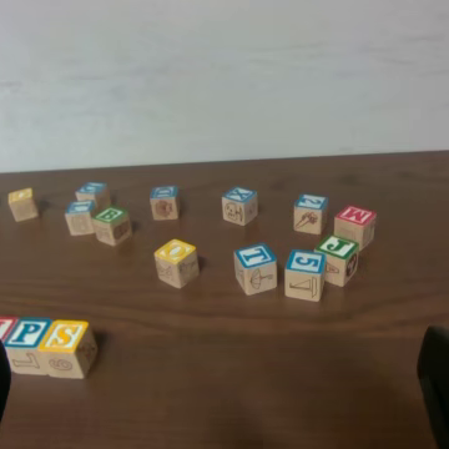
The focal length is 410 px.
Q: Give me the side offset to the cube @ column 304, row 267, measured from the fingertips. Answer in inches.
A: Right 3.2in.
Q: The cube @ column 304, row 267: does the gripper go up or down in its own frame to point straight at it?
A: Down.
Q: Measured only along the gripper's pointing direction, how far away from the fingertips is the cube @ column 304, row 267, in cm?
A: Approximately 22.1cm.
